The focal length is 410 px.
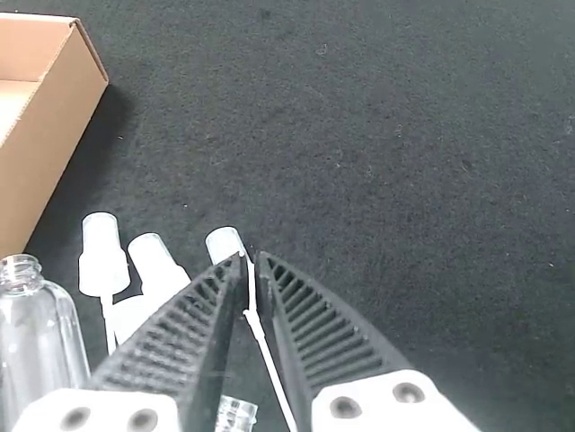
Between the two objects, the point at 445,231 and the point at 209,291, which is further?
the point at 445,231

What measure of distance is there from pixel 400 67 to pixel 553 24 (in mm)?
123

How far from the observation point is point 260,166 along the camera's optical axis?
0.248 meters

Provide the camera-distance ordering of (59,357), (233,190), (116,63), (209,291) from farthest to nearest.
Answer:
(116,63) > (233,190) > (59,357) > (209,291)

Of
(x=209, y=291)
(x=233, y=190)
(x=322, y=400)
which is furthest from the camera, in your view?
(x=233, y=190)

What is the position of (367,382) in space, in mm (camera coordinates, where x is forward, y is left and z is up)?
(82, -17, -34)

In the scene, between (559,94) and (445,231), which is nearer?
(445,231)

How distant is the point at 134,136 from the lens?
0.873 feet

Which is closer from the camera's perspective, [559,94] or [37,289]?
[37,289]

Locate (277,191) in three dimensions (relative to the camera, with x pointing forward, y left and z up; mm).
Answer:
(238, 3, 12)

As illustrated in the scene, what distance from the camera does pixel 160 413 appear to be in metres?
0.074

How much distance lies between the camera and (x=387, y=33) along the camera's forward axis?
0.302 metres

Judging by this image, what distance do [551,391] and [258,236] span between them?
153 mm

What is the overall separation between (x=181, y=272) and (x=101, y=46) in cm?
21.1

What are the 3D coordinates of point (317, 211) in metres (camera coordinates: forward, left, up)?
(0.229, -0.020, 0.000)

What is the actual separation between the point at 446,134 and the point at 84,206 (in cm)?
22.3

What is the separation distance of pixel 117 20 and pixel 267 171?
0.201 m

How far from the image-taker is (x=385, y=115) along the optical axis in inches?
10.29

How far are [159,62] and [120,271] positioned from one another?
0.171m

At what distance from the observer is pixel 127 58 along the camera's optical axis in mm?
306

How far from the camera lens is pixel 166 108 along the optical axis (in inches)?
10.91

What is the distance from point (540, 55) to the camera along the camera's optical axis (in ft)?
0.920

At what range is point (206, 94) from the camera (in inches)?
11.10
